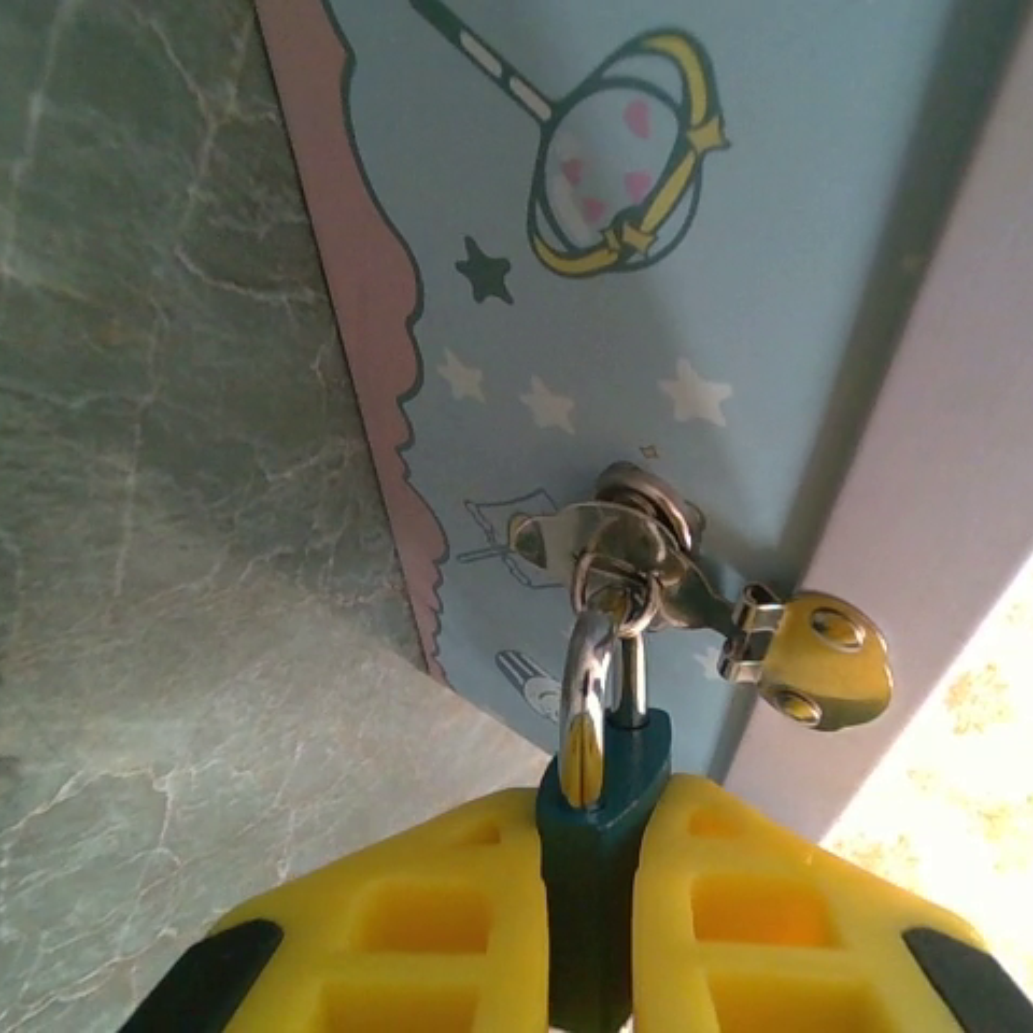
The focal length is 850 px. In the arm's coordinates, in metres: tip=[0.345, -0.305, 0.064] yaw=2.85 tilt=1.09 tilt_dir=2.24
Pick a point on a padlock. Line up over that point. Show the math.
Padlock: pixel (592, 904)
Spot straight below the gripper: (257, 614)
Gap right in the image ~ -0.007 m, after correcting for the viewing angle (in raw pixels, the point is right of the landing spot)
Gap up in the image ~ 0.014 m, after correcting for the viewing angle (in raw pixels, the point is below the landing spot)
Image right, in the arm's axes = (cos(yaw), sin(yaw)) = (cos(2.85), sin(2.85)) = (-0.958, 0.287)
Image up, in the arm's axes = (-sin(yaw), cos(yaw)) = (-0.287, -0.958)
Move = gap right * image right + gap up * image up = -0.007 * (-0.958, 0.287) + 0.014 * (-0.287, -0.958) = (0.003, -0.015) m
New position = tip + move = (0.345, -0.305) + (0.003, -0.015) = (0.348, -0.320) m
Length of the move = sqrt(0.003**2 + (-0.015)**2) = 0.015 m
Lined up before the move (within 0.02 m)? 0.015 < 0.02, so yes
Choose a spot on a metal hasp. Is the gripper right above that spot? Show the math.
Metal hasp: pixel (818, 659)
Spot straight below the gripper: (257, 614)
Gap right in the image ~ 0.020 m
Gap up in the image ~ 0.025 m, after correcting for the viewing angle (in raw pixels, the point is below the landing spot)
Image right, in the arm's axes = (cos(yaw), sin(yaw)) = (cos(2.85), sin(2.85)) = (-0.958, 0.287)
Image up, in the arm's axes = (-sin(yaw), cos(yaw)) = (-0.287, -0.958)
Move = gap right * image right + gap up * image up = 0.020 * (-0.958, 0.287) + 0.025 * (-0.287, -0.958) = (-0.026, -0.018) m
New position = tip + move = (0.345, -0.305) + (-0.026, -0.018) = (0.319, -0.323) m
Length of the move = sqrt((-0.026)**2 + (-0.018)**2) = 0.032 m
Lined up (within 0.02 m)? 0.032 >= 0.02, so no
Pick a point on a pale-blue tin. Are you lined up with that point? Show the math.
Pale-blue tin: pixel (805, 175)
Spot straight below the gripper: (257, 614)
Gap right in the image ~ 0.029 m
Gap up in the image ~ 0.065 m
Image right, in the arm's axes = (cos(yaw), sin(yaw)) = (cos(2.85), sin(2.85)) = (-0.958, 0.287)
Image up, in the arm's axes = (-sin(yaw), cos(yaw)) = (-0.287, -0.958)
Move = gap right * image right + gap up * image up = 0.029 * (-0.958, 0.287) + 0.065 * (-0.287, -0.958) = (-0.046, -0.054) m
New position = tip + move = (0.345, -0.305) + (-0.046, -0.054) = (0.299, -0.359) m
Length of the move = sqrt((-0.046)**2 + (-0.054)**2) = 0.071 m
Lined up (within 0.02 m)? 0.071 >= 0.02, so no
